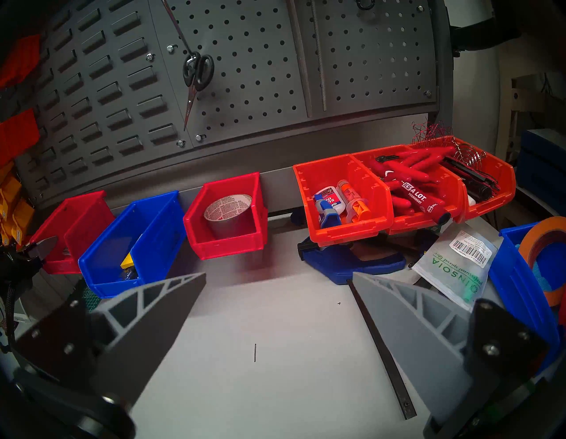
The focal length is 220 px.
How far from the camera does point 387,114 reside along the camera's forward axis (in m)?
0.364

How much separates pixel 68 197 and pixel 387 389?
69.0cm

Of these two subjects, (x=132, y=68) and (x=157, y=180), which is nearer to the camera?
(x=132, y=68)

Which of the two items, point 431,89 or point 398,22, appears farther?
point 431,89

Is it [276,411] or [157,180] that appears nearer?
[276,411]

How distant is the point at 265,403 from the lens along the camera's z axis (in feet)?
0.707

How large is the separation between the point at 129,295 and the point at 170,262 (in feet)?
0.974

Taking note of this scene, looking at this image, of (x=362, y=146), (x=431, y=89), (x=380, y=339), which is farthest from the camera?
(x=362, y=146)

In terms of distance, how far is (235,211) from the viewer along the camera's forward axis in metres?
0.349

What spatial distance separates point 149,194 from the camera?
1.754 feet

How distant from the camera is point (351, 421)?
0.595ft

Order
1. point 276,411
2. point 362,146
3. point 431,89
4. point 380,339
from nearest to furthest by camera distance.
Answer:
point 276,411, point 380,339, point 431,89, point 362,146

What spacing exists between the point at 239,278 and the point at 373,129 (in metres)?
0.437

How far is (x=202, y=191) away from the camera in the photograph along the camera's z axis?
0.368 m

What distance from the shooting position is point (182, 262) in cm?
47.4

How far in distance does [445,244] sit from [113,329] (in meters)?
0.381

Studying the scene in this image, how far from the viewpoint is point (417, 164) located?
0.932 ft

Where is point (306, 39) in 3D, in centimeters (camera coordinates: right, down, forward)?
(4.2, -27.4, 29.7)

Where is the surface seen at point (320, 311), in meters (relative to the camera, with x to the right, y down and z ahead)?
(0.060, 0.136, 0.303)

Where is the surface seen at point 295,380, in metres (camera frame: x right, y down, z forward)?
(0.019, 0.191, 0.231)

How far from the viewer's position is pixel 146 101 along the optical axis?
1.097ft

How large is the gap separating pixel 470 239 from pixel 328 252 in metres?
0.221

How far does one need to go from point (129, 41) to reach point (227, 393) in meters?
0.537
